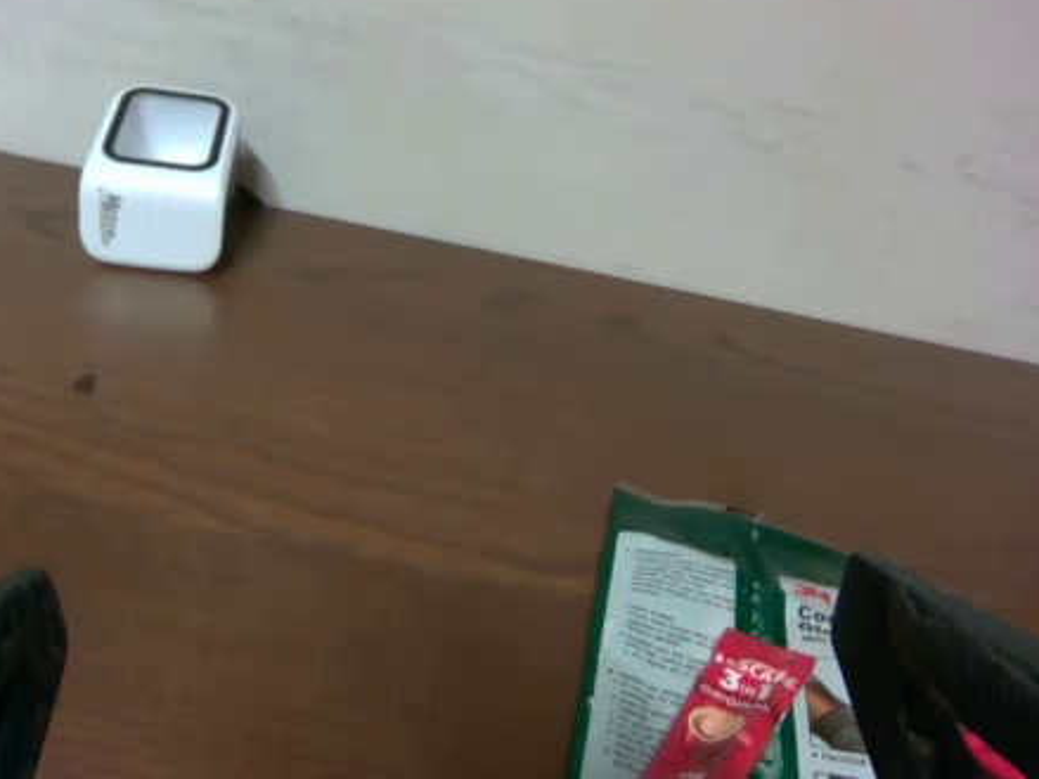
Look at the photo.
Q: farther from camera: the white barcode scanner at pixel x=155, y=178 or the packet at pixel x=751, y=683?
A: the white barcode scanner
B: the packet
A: A: the white barcode scanner
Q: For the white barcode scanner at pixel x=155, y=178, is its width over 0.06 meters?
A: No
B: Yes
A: B: Yes
